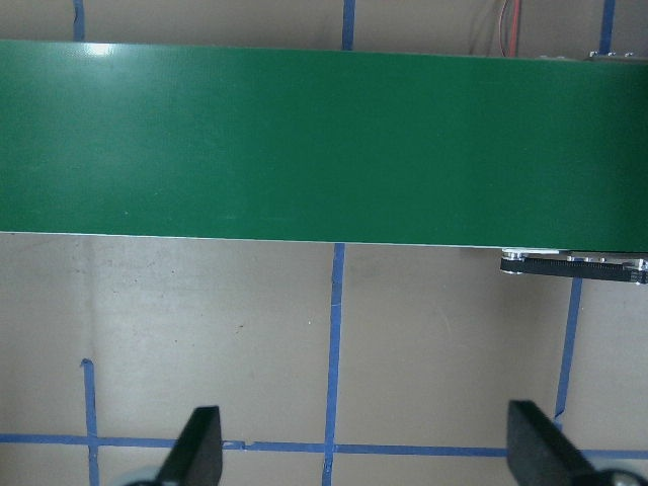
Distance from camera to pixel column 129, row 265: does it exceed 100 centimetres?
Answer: No
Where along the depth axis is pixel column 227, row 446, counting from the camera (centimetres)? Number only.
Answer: 49.0
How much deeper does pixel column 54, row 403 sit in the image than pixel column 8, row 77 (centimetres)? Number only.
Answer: 11.8
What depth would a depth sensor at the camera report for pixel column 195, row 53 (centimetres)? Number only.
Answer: 36.0
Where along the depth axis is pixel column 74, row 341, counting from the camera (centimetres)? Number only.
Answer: 46.8
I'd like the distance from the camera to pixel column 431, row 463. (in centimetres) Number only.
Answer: 49.6
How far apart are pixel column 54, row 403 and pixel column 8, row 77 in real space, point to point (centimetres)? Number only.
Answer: 31.6
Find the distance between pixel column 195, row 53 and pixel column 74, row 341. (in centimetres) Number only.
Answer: 30.6
